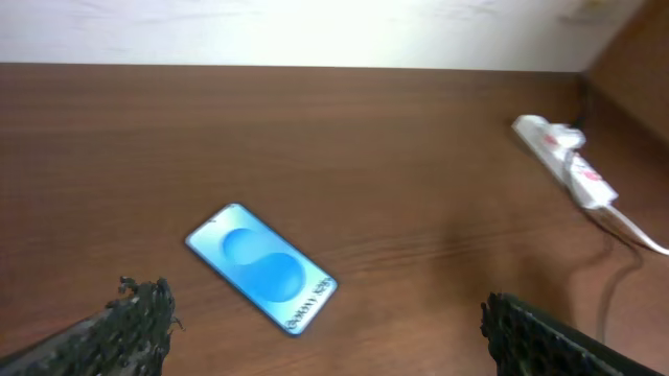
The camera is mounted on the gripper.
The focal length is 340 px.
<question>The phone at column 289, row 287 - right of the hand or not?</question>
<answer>No.</answer>
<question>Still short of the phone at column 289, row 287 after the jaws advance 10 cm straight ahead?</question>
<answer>Yes.</answer>
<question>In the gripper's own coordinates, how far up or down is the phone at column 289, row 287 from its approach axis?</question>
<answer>17.9 cm down.</answer>
